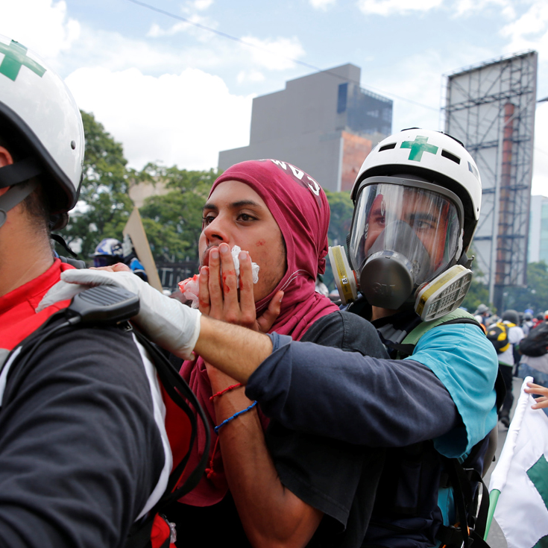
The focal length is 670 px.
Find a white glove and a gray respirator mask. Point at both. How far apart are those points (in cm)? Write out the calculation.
White glove: pixel (152, 311), depth: about 77.1 cm
Gray respirator mask: pixel (405, 248), depth: about 124.5 cm
Gap across the image: about 38.4 cm
Depth gap = 124.5 - 77.1 = 47.4 cm
Total distance = sqrt(gap across the image^2 + depth gap^2) = sqrt(38.4^2 + 47.4^2) = 61.0 cm
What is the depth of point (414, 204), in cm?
127.4
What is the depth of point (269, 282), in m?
1.060
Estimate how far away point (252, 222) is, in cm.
106.1
